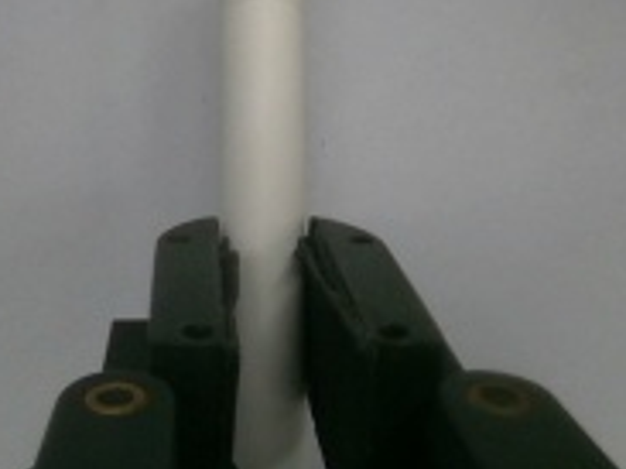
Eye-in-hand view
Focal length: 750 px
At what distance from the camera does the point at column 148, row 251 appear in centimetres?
Roughly 12.6 centimetres.

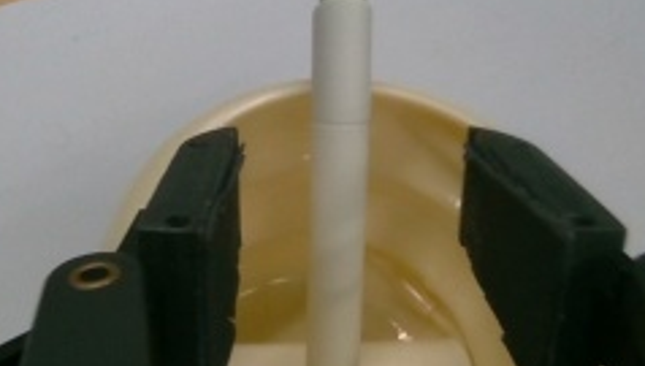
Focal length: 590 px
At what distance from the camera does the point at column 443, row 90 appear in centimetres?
Roughly 29.1 centimetres.

